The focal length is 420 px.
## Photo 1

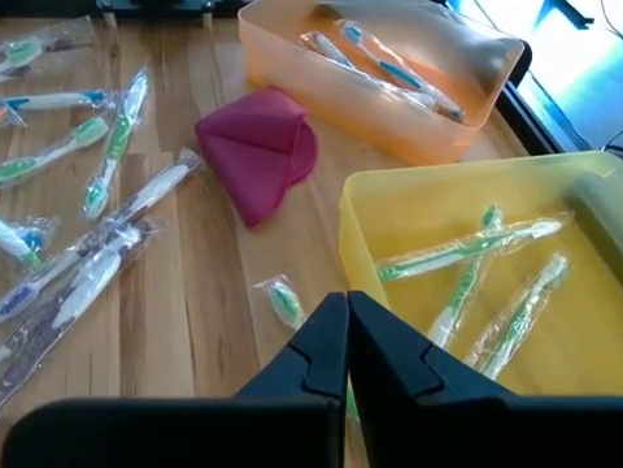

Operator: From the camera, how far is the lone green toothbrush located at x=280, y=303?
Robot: It's 29.1 centimetres away.
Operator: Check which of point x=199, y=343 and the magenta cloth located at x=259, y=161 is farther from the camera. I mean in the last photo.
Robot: The magenta cloth located at x=259, y=161 sits farther back.
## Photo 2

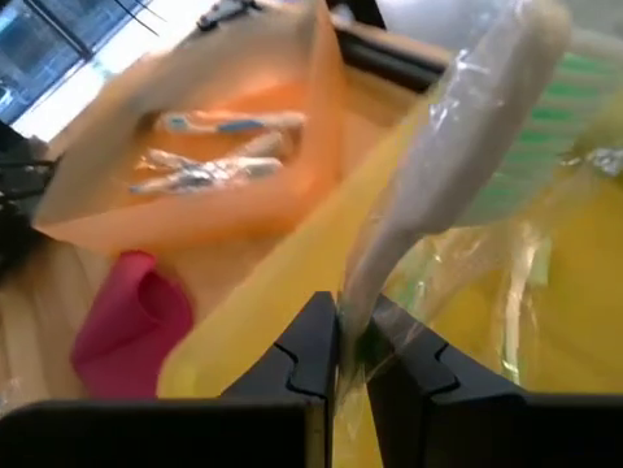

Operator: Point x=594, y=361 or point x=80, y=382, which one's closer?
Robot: Pretty sure it's point x=594, y=361.
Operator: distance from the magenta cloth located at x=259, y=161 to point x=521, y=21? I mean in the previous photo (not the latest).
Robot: About 279.0 centimetres, straight-line.
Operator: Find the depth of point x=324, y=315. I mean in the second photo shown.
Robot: Roughly 8.7 centimetres from the viewpoint.
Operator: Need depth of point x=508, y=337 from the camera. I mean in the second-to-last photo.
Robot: 30.4 centimetres from the camera.
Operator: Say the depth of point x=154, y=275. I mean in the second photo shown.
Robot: I'd estimate 32.1 centimetres.
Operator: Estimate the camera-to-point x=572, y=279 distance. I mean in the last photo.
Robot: The depth is 20.7 centimetres.
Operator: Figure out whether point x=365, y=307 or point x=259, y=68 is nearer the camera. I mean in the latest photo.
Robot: Should be point x=365, y=307.
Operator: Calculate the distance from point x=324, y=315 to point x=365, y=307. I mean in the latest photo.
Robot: Best guess: 0.9 centimetres.
